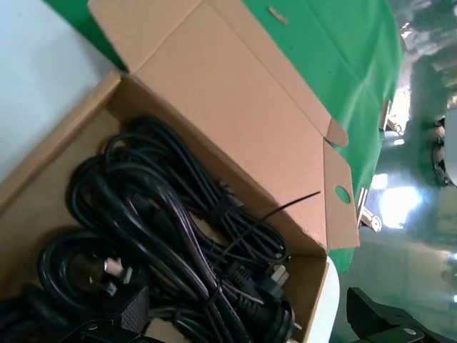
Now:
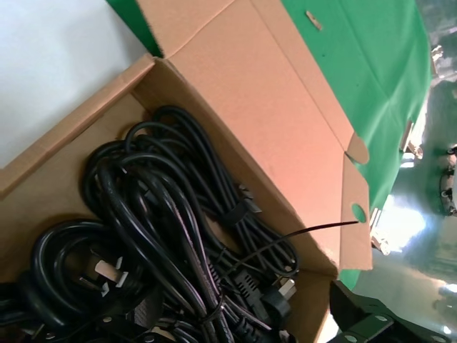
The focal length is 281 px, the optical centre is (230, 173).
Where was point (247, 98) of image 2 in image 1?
[217, 100]
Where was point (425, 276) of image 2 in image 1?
[430, 249]
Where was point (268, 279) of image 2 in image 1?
[260, 268]
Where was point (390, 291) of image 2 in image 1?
[397, 267]
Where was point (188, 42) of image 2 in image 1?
[152, 54]
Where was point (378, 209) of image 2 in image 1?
[364, 189]
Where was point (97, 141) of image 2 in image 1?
[78, 158]
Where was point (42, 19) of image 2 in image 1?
[10, 50]
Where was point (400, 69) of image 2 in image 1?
[370, 51]
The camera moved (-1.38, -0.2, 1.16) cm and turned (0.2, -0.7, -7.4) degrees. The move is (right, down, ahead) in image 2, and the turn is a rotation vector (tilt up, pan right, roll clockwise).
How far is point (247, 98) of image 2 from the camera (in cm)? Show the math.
Same point in image 1: (217, 100)
Lens distortion: small
Without the rotation = (217, 100) rotated by (-0.2, 0.7, 7.4) degrees = (230, 100)
Disparity in x = 230 − 247 = -17 px
Pixels from centre = 230 − 230 = 0 px
Depth = (focal length × move right − pixels from centre × move ahead) / disparity = (281 × (-1.38) − 0 × 1.16) / (-17) = (-387.78 − 0) / (-17) = -387.78 / (-17) = 22.8 cm
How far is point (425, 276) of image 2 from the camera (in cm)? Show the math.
Same point in image 1: (430, 249)
Lens distortion: small
Without the rotation = (430, 249) rotated by (-0.2, 0.7, 7.4) degrees = (424, 276)
Disparity in x = 424 − 425 = -1 px, too small to triangulate
Estimated depth ≈ 270.6 cm
